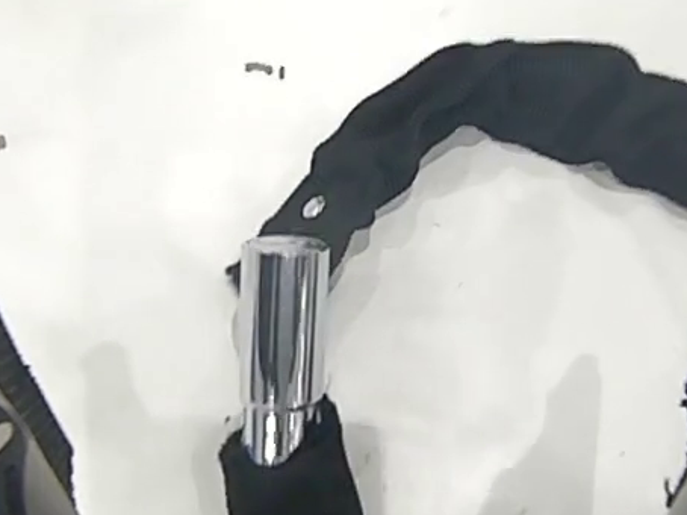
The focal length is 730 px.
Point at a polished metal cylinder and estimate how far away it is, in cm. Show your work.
Position in the image: (282, 356)
Edges: (277, 466), (284, 235)
Size in the image = √((284 - 277)² + (466 - 235)²) = 231 px
True size ≈ 4.9 cm
Distance from the camera = focal length · true size / size in the image = 730 · 4.9 / 231 = 15.5 cm
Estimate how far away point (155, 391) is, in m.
0.18
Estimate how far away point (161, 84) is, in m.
0.21
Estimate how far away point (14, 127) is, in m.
0.20
